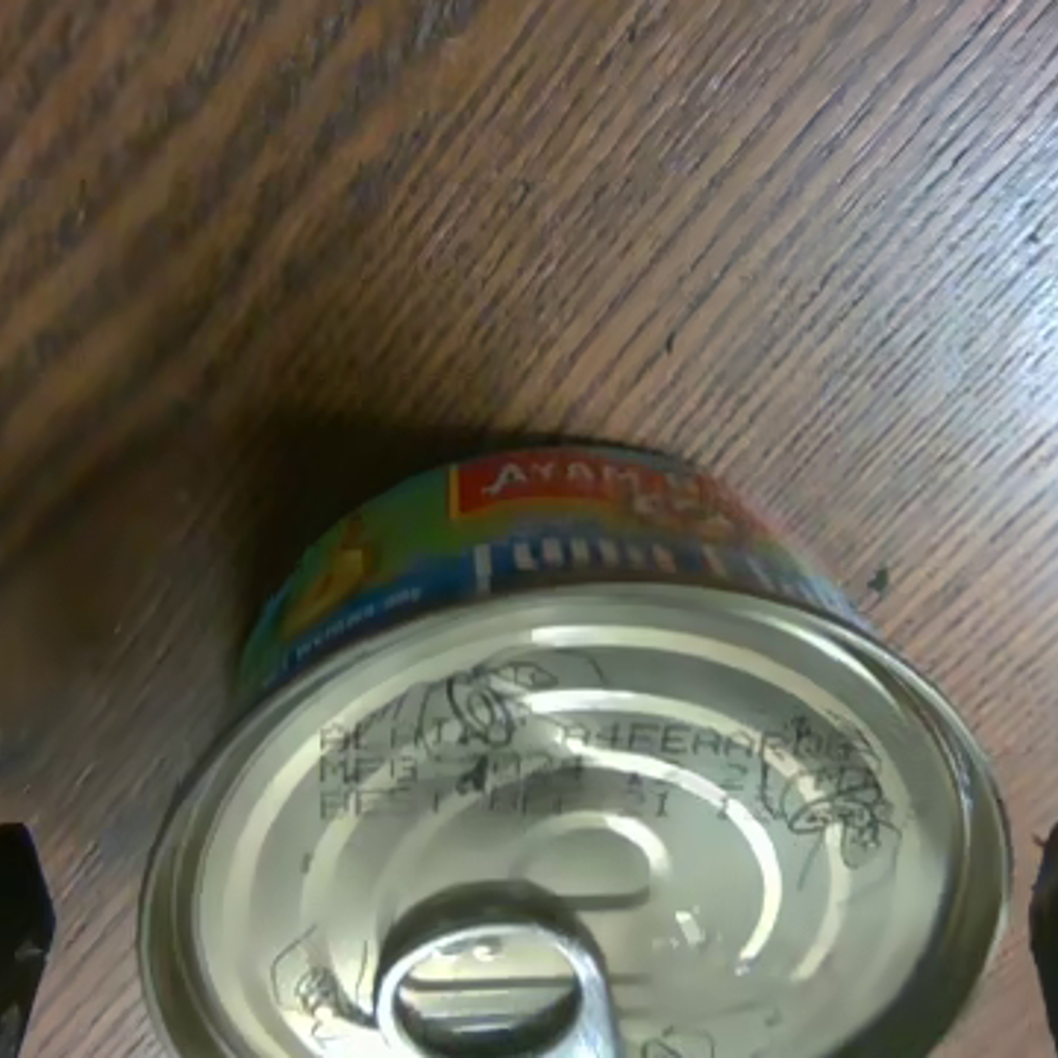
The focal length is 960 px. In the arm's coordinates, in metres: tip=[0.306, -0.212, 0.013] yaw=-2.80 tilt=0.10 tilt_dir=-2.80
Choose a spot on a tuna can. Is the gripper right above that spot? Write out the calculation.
Tuna can: at (592, 715)
Spot straight below the gripper: (545, 876)
Offset right in the picture ≈ 0.004 m
Offset up in the picture ≈ 0.025 m
Picture right, in the arm's axes = (cos(yaw), sin(yaw)) = (cos(-2.80), sin(-2.80)) = (-0.942, -0.335)
Picture up, in the arm's axes = (-sin(yaw), cos(yaw)) = (0.335, -0.942)
Move = offset right * picture right + offset up * picture up = 0.004 * (-0.942, -0.335) + 0.025 * (0.335, -0.942) = (0.005, -0.025) m
New position = tip + move = (0.306, -0.212) + (0.005, -0.025) = (0.311, -0.237) m
Length of the move = sqrt(0.005^2 + (-0.025)^2) = 0.025 m
Lined up (within 0.02 m)? 0.025 >= 0.02, so no
